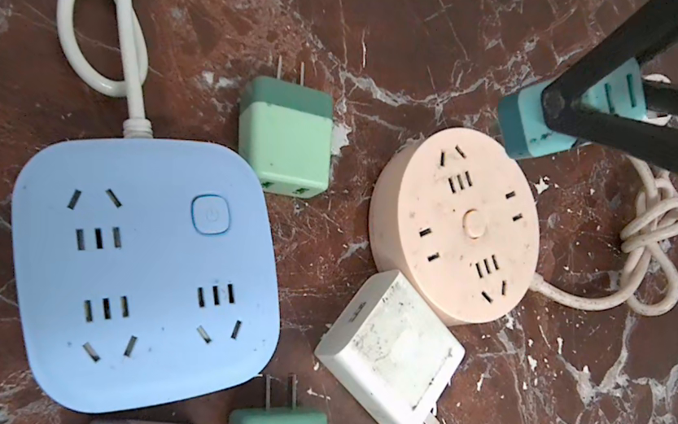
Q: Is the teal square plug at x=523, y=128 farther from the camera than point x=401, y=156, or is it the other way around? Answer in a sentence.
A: Seen from the camera, of the teal square plug at x=523, y=128 and point x=401, y=156 the further one is point x=401, y=156.
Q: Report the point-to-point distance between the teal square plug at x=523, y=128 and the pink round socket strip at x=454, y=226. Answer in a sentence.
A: Going straight from the teal square plug at x=523, y=128 to the pink round socket strip at x=454, y=226 covers 0.072 metres.
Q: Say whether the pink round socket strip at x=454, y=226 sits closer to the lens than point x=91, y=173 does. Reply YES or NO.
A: NO
